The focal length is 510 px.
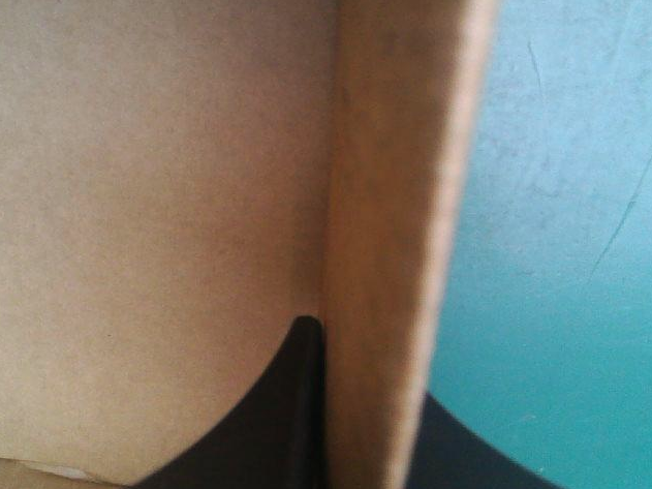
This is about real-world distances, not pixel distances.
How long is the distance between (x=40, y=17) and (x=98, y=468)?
5.74 inches

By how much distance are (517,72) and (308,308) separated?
0.091 metres

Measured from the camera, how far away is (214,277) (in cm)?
15.4

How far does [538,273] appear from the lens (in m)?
0.162

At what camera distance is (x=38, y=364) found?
16.4 centimetres

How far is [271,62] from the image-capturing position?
0.133 meters

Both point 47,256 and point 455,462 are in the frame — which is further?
point 47,256

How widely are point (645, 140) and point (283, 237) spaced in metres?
0.108

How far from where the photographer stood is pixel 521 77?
0.462 feet

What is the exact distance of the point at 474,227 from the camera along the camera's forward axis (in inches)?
6.14

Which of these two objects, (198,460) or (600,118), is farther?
(600,118)

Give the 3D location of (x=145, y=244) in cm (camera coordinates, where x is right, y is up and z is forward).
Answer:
(-5.3, 0.0, 15.0)

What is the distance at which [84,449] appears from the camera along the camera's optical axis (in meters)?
0.179

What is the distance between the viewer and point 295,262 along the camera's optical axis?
6.01 inches

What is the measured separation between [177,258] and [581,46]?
12.9 cm

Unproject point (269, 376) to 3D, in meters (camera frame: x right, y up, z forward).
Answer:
(-0.010, -0.023, 0.091)

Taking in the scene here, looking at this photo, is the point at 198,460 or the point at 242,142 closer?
the point at 198,460

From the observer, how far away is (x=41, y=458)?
0.589 feet

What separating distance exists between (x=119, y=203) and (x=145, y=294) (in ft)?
0.095

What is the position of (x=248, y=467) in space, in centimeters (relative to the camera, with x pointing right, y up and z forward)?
(-0.9, -2.7, 6.4)

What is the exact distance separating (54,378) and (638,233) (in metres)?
0.188
